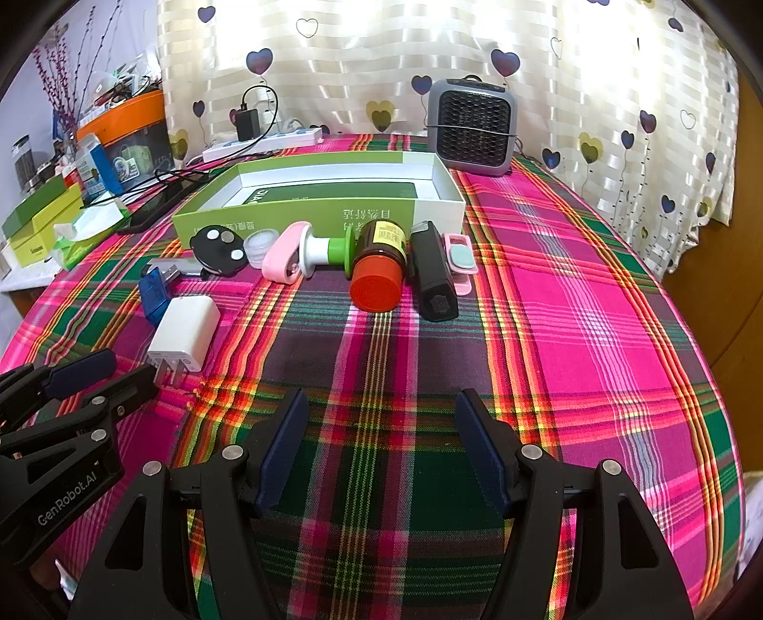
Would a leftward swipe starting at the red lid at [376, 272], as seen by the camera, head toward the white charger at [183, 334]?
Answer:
Yes.
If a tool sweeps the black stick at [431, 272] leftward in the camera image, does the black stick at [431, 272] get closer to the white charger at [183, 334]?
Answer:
Yes.
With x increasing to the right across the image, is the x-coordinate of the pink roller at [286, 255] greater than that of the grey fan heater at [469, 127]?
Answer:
No.
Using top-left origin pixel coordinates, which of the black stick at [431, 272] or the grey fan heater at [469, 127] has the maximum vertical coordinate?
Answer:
The black stick.
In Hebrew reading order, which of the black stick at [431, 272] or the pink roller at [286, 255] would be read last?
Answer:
The pink roller.
